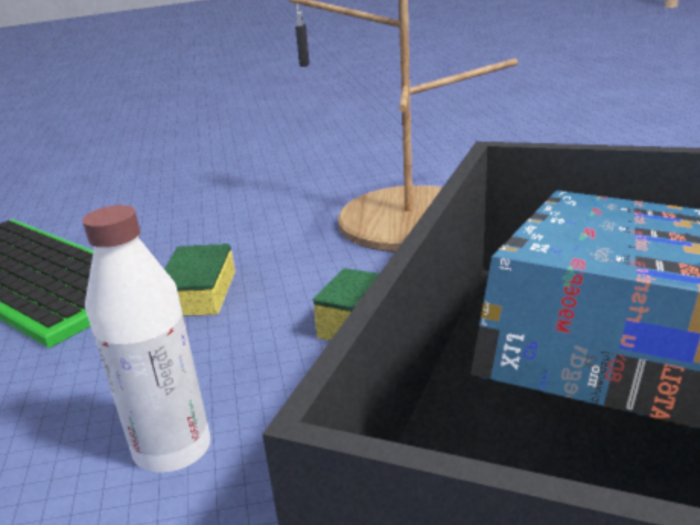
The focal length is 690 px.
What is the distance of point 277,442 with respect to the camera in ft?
0.951

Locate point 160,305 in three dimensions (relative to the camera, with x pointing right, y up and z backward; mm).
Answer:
(-111, -25, -399)

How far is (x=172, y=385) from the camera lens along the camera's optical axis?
1.378 feet

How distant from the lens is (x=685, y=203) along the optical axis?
1.867 feet

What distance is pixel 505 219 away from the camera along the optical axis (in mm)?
628

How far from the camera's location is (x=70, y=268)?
69.6 centimetres

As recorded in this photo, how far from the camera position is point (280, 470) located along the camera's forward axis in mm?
298

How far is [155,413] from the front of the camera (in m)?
0.421

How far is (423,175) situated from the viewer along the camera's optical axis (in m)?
0.900

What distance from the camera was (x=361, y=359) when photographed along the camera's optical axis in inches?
14.36
